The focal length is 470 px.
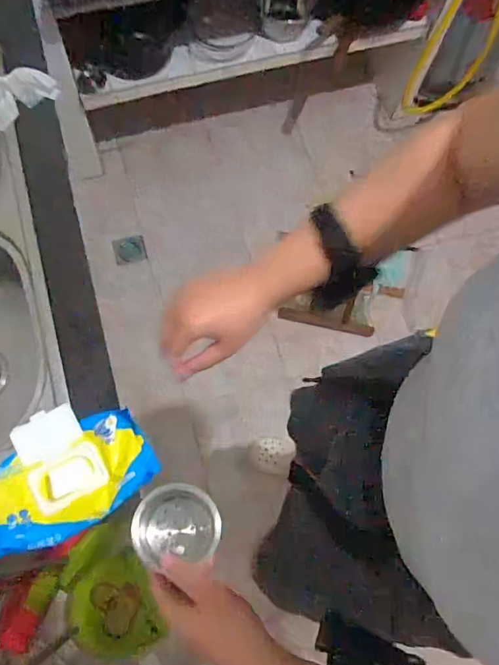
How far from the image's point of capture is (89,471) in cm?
57.9

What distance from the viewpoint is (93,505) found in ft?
1.848

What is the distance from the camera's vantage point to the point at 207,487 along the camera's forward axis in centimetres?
138.2

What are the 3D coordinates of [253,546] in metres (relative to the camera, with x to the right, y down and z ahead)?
(0.006, 0.630, 1.278)

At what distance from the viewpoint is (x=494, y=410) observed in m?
0.250

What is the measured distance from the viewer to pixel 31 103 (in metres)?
0.872

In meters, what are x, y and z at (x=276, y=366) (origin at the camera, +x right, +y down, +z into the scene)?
(0.080, 0.130, 1.533)

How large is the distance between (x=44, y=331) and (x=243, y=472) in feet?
2.925

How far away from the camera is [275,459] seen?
4.729 ft

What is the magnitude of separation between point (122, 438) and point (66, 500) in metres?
0.107

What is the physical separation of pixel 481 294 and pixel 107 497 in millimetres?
487

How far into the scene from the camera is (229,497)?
1370 mm

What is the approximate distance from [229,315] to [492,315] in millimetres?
256

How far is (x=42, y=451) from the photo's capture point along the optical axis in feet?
1.947

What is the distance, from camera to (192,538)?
0.429 metres

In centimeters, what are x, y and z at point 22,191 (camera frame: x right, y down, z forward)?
(-36.4, -21.3, 75.0)
